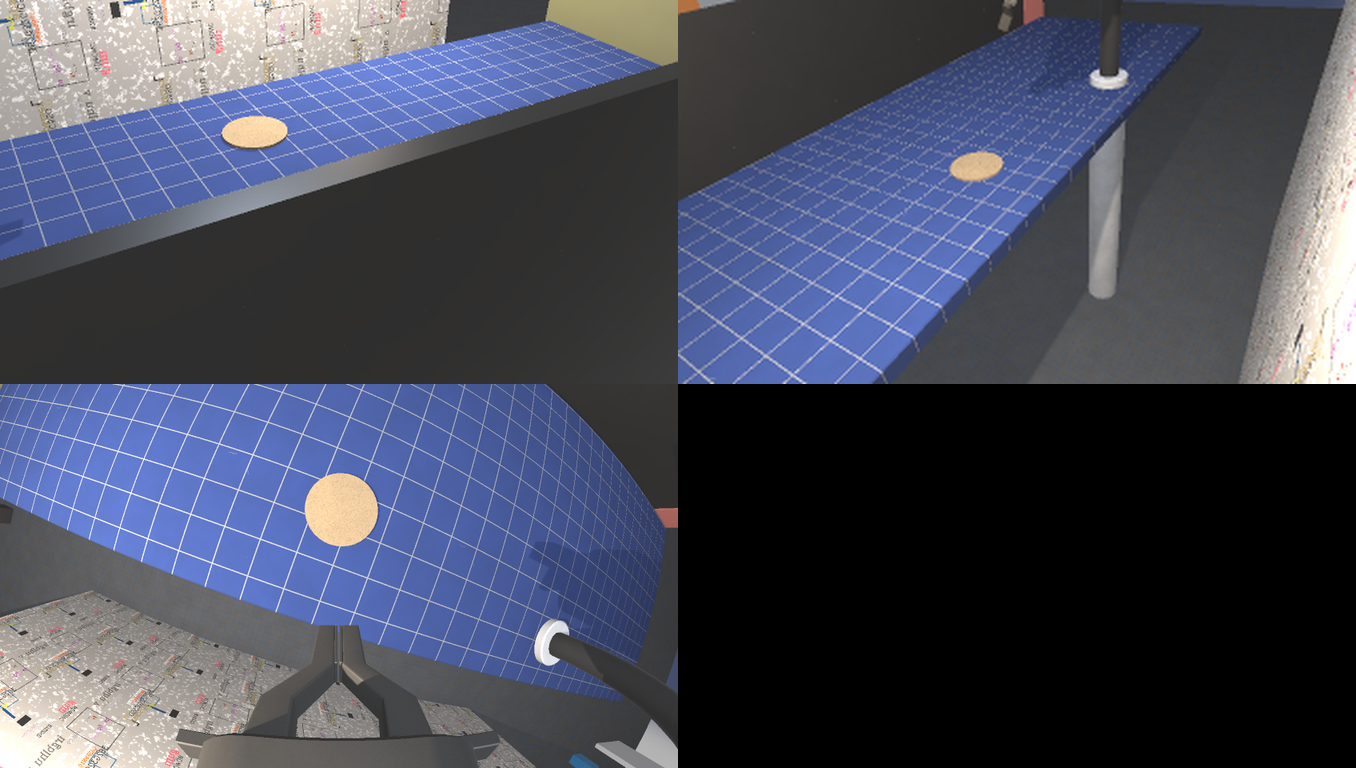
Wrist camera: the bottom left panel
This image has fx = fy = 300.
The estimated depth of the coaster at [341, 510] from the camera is 38 cm.
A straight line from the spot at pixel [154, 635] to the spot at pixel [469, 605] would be 96 cm long.
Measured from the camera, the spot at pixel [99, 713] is 43 cm away.
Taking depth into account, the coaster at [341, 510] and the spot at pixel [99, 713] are 61 cm apart.
